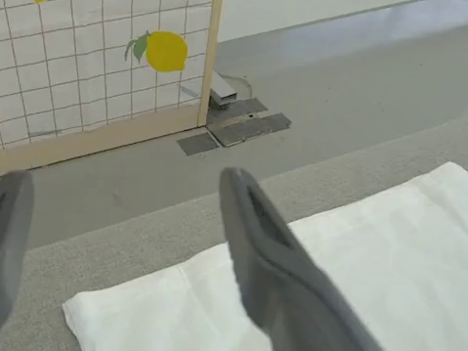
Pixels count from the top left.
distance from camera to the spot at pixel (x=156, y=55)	82 cm
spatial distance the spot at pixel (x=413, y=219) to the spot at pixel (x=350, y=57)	96 cm
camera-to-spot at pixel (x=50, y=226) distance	78 cm
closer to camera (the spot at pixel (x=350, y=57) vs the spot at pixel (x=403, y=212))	the spot at pixel (x=403, y=212)
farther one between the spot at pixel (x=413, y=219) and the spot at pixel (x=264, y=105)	the spot at pixel (x=264, y=105)
